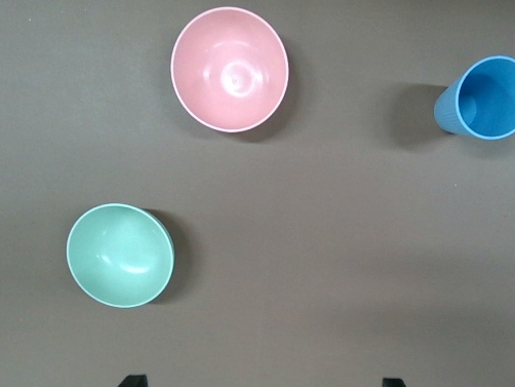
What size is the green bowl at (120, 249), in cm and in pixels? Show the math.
True size ≈ 13.0 cm
Opposite edges: (67, 255), (173, 255)
Size in the image = 173 - 67 = 106 px
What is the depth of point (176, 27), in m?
0.49
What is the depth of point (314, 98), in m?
0.51
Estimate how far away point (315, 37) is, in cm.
49.5
